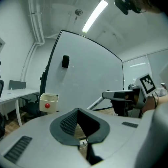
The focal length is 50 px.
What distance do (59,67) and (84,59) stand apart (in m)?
0.262

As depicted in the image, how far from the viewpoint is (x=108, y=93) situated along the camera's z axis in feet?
0.552

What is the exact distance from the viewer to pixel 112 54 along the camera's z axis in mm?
738

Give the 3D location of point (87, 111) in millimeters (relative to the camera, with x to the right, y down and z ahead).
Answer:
(8, 55, 91)

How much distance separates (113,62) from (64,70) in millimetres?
761

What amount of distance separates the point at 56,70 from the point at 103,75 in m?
0.526

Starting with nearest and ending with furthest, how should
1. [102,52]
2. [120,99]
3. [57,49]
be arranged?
[120,99] < [57,49] < [102,52]

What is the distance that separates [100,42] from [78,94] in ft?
10.600

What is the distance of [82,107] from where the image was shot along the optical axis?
45.5cm

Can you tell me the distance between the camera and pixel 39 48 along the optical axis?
1372 mm

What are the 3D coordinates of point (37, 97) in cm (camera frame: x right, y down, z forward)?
(-135.5, 41.7, 107.7)

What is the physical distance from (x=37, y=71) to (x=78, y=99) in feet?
6.816

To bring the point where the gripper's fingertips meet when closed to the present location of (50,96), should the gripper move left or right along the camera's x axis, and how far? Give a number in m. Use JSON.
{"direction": "left", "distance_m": 0.227}

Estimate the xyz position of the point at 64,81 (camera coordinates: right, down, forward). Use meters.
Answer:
(-0.159, -0.021, 0.392)

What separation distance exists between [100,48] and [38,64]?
2221 millimetres

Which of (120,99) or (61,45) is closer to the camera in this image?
(120,99)

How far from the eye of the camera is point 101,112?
7.299 ft

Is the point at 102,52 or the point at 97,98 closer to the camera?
the point at 97,98

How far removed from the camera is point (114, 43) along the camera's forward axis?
7.258ft

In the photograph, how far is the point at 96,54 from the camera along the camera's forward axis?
0.565 m

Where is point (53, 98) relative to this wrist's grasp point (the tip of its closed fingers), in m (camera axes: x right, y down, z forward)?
(-0.210, 0.050, 0.191)

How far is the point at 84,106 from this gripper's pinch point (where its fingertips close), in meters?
0.392

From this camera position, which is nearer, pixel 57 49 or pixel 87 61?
pixel 57 49

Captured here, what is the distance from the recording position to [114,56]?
770 millimetres

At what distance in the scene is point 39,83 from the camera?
1.450 metres

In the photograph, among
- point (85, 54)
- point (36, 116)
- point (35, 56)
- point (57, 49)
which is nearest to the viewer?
point (57, 49)

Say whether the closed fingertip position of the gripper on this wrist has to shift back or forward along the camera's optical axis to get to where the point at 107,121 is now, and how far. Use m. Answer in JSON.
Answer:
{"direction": "back", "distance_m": 0.058}
